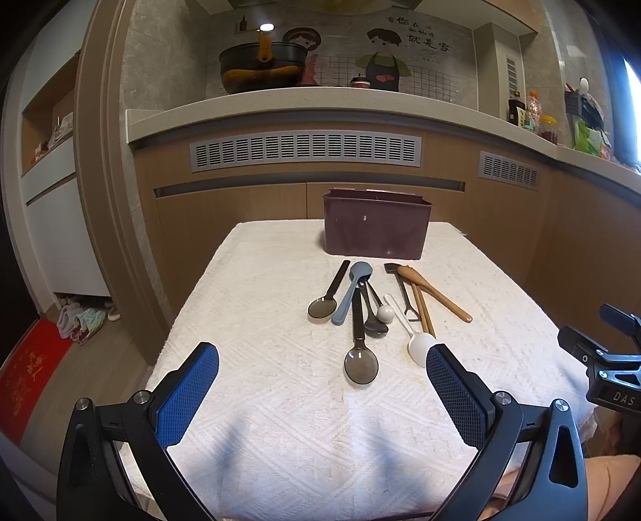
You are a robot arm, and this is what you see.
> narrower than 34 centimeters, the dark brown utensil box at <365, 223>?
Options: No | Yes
Yes
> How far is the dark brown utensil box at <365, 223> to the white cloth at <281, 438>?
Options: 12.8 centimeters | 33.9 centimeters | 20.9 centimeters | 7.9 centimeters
33.9 centimeters
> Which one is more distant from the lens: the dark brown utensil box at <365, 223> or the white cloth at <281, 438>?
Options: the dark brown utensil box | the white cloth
the dark brown utensil box
